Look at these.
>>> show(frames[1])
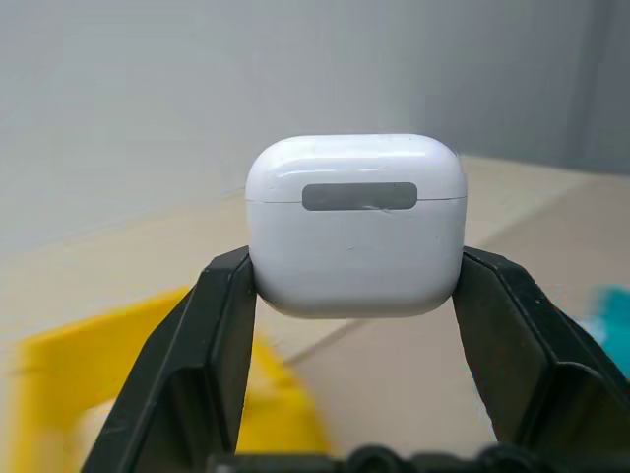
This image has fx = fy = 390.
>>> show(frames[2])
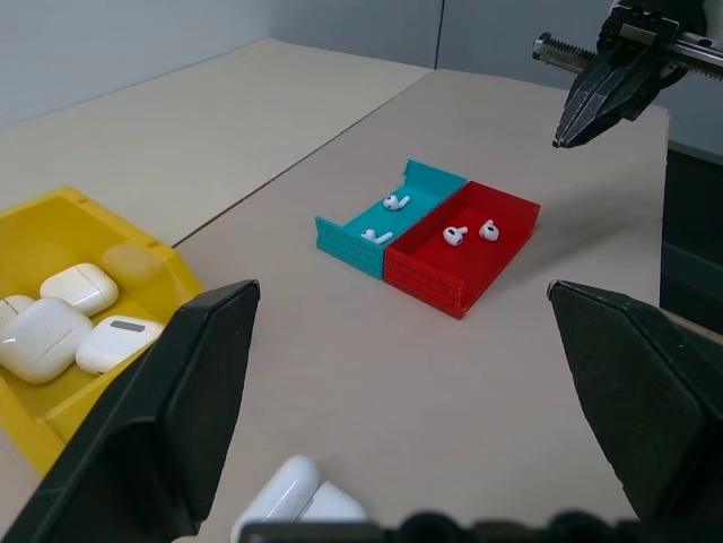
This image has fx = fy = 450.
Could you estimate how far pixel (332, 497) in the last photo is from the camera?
204 mm.
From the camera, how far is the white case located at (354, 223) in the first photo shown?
83 mm.
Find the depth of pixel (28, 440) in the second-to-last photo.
178 mm.
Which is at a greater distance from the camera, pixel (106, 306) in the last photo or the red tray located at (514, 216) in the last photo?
The red tray located at (514, 216) in the last photo.
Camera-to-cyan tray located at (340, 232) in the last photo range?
365 mm.
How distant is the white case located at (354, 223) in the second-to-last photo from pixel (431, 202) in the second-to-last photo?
17 mm.
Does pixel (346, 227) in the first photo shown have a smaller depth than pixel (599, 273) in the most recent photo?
Yes.
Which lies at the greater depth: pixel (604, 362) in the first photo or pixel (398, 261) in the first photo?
Pixel (398, 261) in the first photo.
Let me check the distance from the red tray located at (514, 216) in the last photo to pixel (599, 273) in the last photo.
92 mm.
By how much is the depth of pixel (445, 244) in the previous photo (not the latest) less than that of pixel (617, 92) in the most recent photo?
141 mm.
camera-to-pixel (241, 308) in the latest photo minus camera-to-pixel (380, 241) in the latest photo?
-295 mm.
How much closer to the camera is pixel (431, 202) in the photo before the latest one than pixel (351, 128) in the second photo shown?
524 mm.
